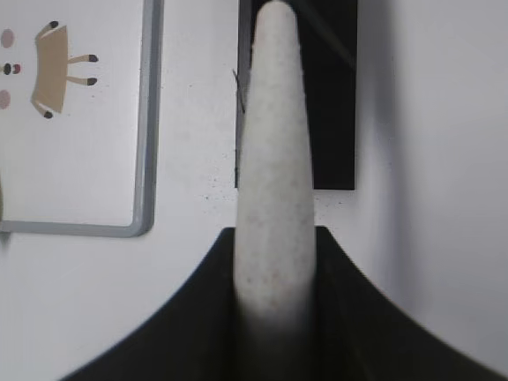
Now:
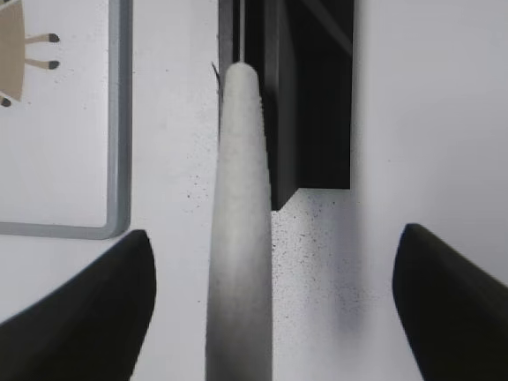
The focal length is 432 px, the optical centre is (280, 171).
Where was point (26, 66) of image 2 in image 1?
[68, 83]
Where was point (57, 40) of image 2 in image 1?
[96, 60]
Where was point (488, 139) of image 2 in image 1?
[480, 145]
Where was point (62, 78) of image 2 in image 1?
[98, 93]
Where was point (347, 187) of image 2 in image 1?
[352, 188]
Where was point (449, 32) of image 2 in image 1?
[442, 49]
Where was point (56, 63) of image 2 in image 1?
[94, 80]
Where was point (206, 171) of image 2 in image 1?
[224, 175]
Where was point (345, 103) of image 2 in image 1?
[349, 113]
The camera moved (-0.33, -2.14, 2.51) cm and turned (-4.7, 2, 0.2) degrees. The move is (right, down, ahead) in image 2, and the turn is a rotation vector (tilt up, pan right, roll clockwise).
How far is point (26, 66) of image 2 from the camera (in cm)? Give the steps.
In image 1: (68, 83)
Lens distortion: small
With the camera's turn undone = (68, 83) rotated by (4.7, -2, -0.2) degrees = (44, 44)
Shift in y = 44 − 66 = -22 px
Pixels from centre = 44 − 171 = -127 px
Depth = (focal length × move down − pixels from centre × move ahead) ÷ shift = (432 × (-2.14) − (-127) × 2.51) ÷ (-22) = (-924.48 − (-318.77)) ÷ (-22) = -605.71 ÷ (-22) = 27.5 cm
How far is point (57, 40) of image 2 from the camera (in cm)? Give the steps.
In image 1: (96, 60)
Lens distortion: small
With the camera's turn undone = (96, 60) rotated by (4.7, -2, -0.2) degrees = (73, 20)
Shift in y = 20 − 40 = -20 px
Pixels from centre = 20 − 171 = -151 px
Depth = (focal length × move down − pixels from centre × move ahead) ÷ shift = (432 × (-2.14) − (-151) × 2.51) ÷ (-20) = (-924.48 − (-379.01)) ÷ (-20) = -545.47 ÷ (-20) = 27.3 cm
